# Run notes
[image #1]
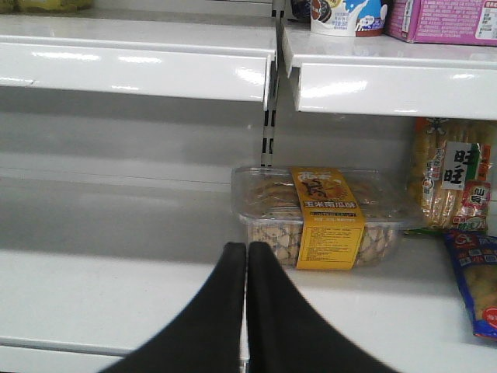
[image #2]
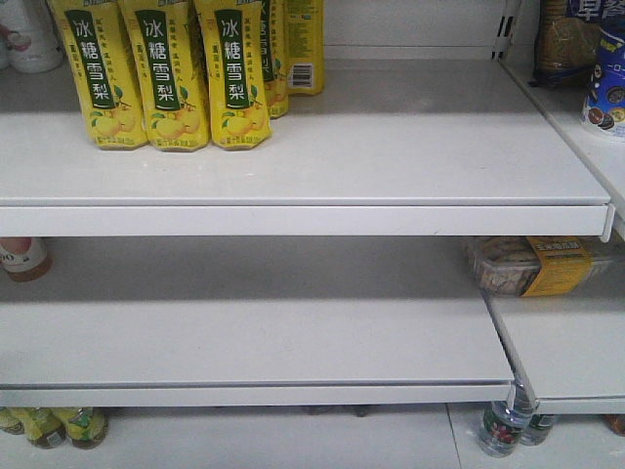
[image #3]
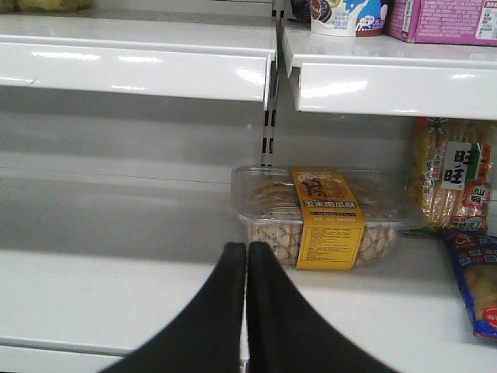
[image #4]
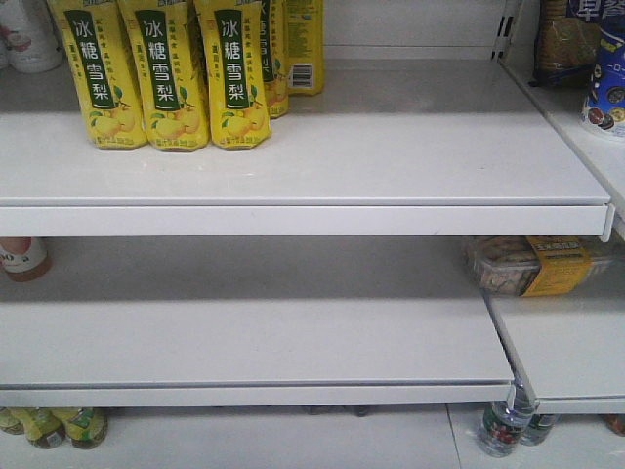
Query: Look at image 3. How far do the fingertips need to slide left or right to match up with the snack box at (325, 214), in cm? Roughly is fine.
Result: The left/right displacement of the snack box at (325, 214) relative to the tool tip is 10 cm right.
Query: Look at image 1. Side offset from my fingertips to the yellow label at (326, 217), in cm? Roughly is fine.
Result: The side-to-side move that centers the gripper on the yellow label at (326, 217) is 10 cm right.
